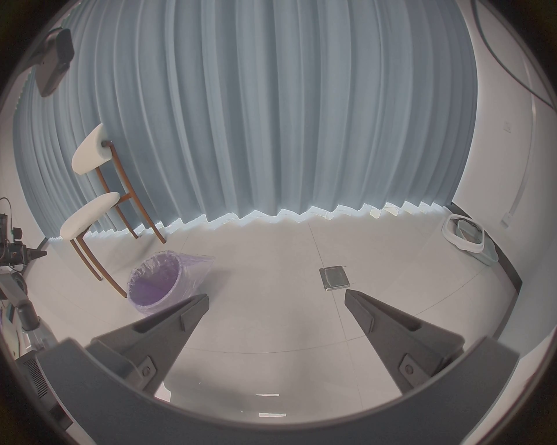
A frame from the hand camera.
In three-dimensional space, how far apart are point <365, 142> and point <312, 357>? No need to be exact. 1.03 m or so.
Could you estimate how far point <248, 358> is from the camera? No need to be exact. Point <248, 358> sits about 0.40 m away.
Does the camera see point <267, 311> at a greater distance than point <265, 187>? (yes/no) No
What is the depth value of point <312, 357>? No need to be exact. About 0.39 m.
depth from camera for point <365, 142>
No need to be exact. It's 0.71 m away.
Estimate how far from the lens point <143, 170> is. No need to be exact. Looks like 0.70 m.
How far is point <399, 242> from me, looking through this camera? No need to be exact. I'd estimate 0.76 m.
